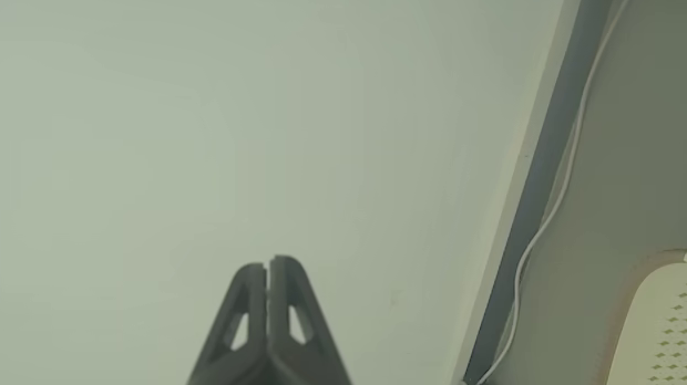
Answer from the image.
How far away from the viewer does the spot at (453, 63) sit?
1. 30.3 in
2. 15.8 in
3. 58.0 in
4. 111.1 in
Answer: 1
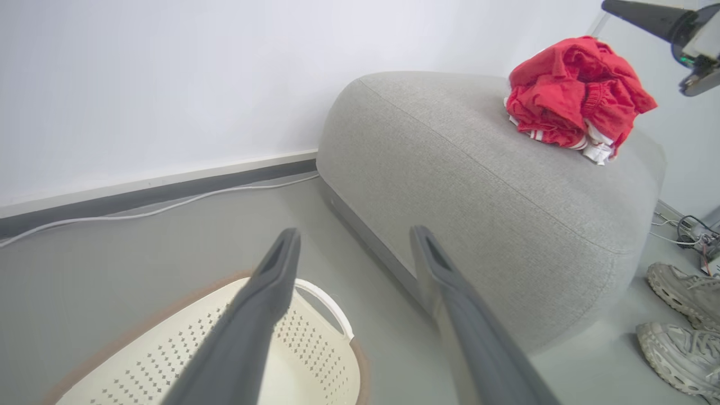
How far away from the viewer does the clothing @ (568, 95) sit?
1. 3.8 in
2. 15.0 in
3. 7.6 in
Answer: 2
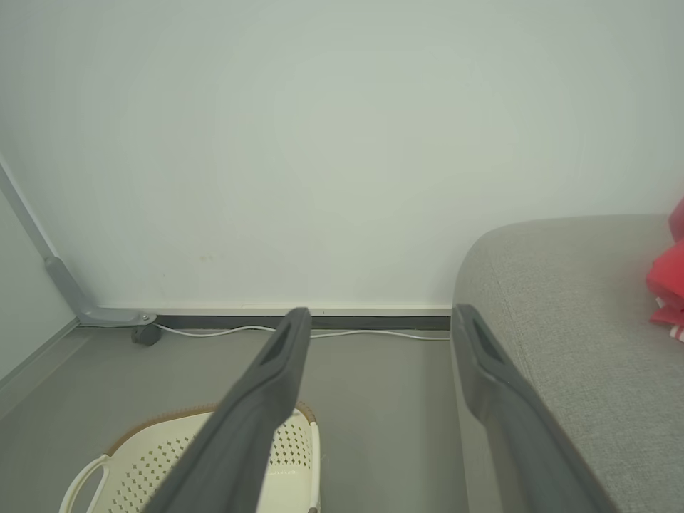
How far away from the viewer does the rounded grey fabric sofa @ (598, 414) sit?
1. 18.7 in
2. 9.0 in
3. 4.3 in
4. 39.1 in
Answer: 2
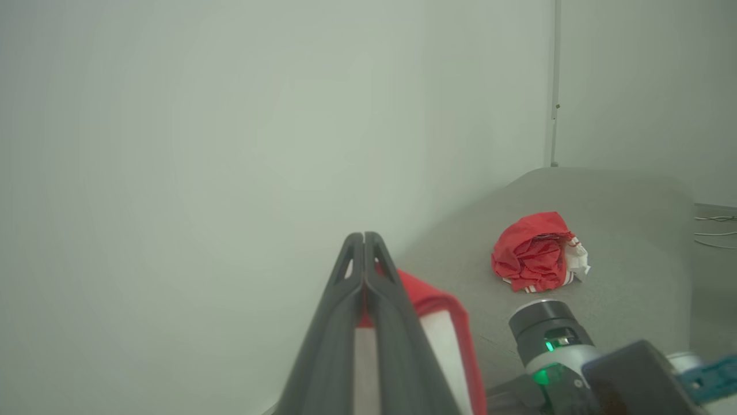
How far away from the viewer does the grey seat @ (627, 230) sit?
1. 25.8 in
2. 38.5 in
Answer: 1
